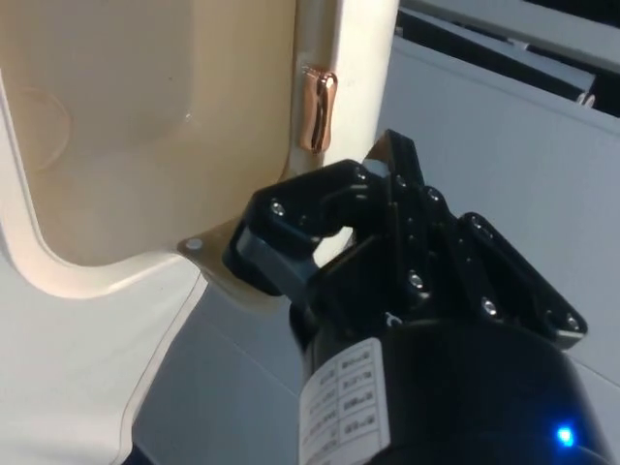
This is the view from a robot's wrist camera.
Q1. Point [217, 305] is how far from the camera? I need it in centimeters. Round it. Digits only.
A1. 156

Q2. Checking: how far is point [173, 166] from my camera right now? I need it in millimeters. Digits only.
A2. 523

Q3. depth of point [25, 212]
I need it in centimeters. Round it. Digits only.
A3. 35

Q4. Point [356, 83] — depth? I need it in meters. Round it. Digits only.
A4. 0.30

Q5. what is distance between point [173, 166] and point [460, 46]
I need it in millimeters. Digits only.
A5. 910

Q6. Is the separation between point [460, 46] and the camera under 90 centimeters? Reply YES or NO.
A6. NO

